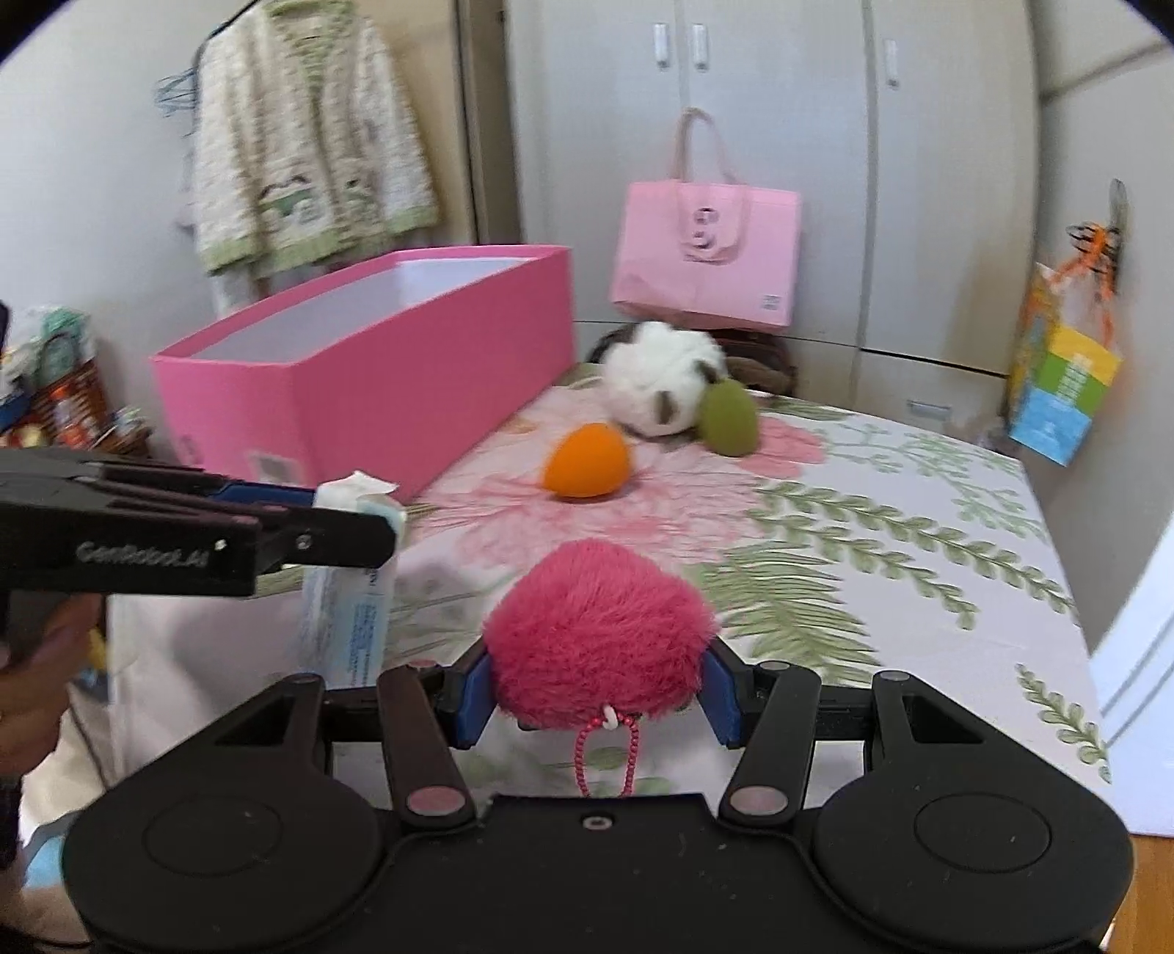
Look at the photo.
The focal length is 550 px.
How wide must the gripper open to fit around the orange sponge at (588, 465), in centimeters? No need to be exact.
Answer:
5
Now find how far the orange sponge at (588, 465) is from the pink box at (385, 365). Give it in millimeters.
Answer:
122
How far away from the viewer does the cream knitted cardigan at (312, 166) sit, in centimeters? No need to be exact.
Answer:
81
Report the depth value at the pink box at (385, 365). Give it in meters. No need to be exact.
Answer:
0.26
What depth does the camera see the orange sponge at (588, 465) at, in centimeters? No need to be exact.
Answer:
29
